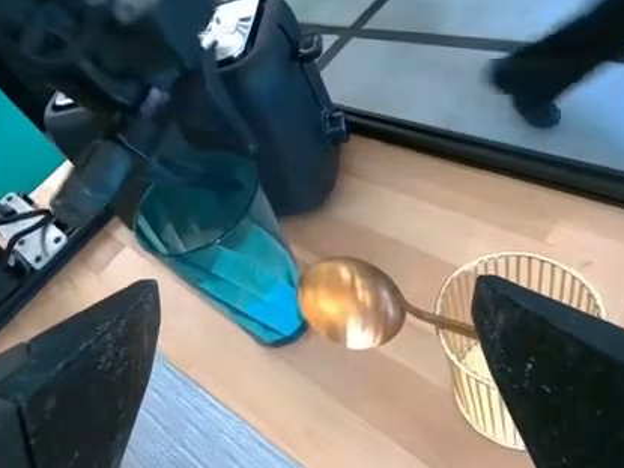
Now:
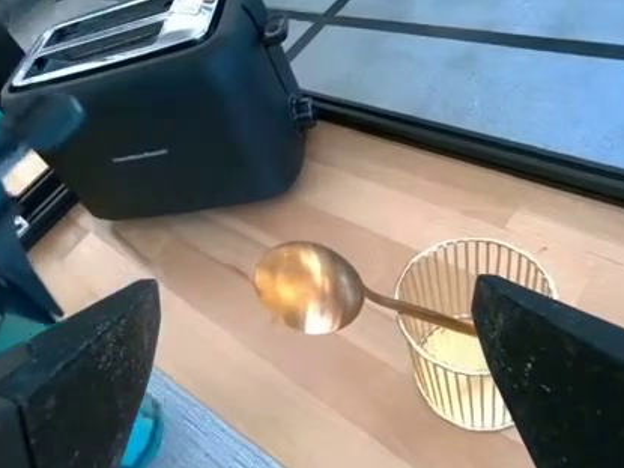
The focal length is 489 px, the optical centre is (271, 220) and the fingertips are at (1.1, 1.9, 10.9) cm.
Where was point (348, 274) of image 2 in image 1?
[388, 289]
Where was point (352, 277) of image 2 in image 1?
[393, 292]
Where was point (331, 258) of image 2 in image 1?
[371, 272]
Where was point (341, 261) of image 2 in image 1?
[381, 275]
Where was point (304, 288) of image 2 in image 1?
[345, 302]
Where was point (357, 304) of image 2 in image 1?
[398, 319]
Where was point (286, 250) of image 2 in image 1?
[325, 265]
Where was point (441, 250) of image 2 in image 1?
[481, 265]
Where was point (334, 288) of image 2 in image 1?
[375, 302]
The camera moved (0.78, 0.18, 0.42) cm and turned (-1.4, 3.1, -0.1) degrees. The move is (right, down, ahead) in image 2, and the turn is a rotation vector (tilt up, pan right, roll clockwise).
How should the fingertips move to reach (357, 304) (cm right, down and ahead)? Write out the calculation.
Match in image 1: (398, 319)
Lens distortion: small, but the shift is too small to rely on once the turn is undone
Estimated depth ≈ 23.7 cm
Right of the camera = (x - centre x) × depth / focal length = (357 - 271) × 23.7 / 489 = 4.2 cm
Down from the camera = (y - centre y) × depth / focal length = (304 - 220) × 23.7 / 489 = 4.1 cm
From the fingertips = (right, down, depth) - fingertips = (4.2, 4.1, 23.7) - (1.1, 1.9, 10.9) = (3.1, 2.2, 12.8) cm
Between the fingers? no
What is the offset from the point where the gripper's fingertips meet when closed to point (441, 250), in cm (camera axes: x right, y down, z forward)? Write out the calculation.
Match in image 1: (481, 265)
Lens distortion: small
Without the rotation = (481, 265) rotated by (1.4, -3.1, 0.1) degrees = (450, 252)
Parallax in x = 450 - 441 = 9 px, too small to triangulate
Estimated depth ≈ 29.2 cm
Right of the camera = (x - centre x) × depth / focal length = (441 - 271) × 29.2 / 489 = 10.2 cm
Down from the camera = (y - centre y) × depth / focal length = (250 - 220) × 29.2 / 489 = 1.8 cm
From the fingertips = (right, down, depth) - fingertips = (10.2, 1.8, 29.2) - (1.1, 1.9, 10.9) = (9.1, -0.1, 18.3) cm
Between the fingers? no
